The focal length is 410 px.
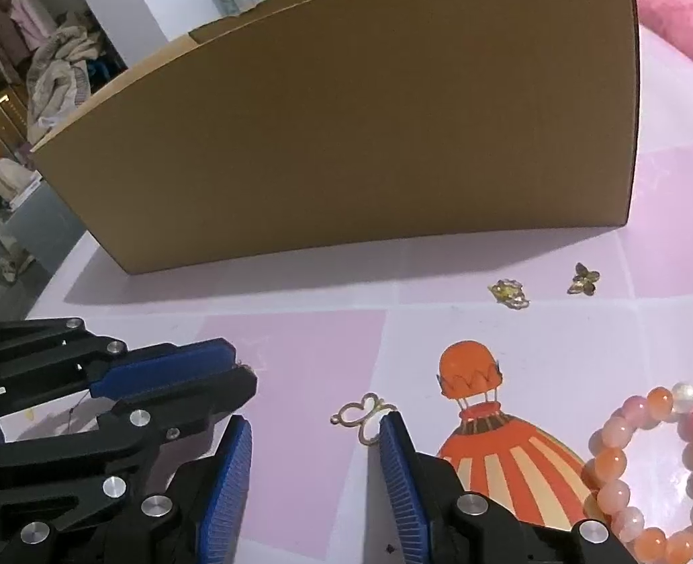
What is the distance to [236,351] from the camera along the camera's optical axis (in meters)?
0.175

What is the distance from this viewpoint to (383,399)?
5.38 inches

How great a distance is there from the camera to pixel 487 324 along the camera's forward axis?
14.4 centimetres

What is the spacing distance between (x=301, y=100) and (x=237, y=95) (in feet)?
0.081

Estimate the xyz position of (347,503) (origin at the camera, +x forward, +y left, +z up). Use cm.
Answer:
(11.5, -0.1, -6.8)

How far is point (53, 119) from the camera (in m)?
1.379

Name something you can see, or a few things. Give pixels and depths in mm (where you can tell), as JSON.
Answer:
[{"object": "gold butterfly charm", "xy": [362, 413], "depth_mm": 136}, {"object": "bead bracelet", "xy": [665, 476]}, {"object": "cardboard box", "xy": [372, 120], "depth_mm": 142}]

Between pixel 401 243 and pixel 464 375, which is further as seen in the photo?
pixel 401 243

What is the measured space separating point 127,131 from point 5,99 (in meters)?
2.496

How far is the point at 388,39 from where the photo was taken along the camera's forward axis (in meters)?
0.116

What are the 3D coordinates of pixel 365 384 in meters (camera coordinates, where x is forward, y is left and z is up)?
(0.143, -0.007, -0.036)

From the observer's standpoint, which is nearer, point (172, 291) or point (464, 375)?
point (464, 375)

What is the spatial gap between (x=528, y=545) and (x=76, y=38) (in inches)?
88.24

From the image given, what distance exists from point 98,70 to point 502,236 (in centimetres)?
210.8

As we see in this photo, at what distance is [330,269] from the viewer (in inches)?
7.50

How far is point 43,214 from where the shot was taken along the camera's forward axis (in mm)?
1158

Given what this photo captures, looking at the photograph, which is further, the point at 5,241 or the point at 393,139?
the point at 5,241

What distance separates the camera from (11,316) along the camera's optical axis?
149.3 centimetres
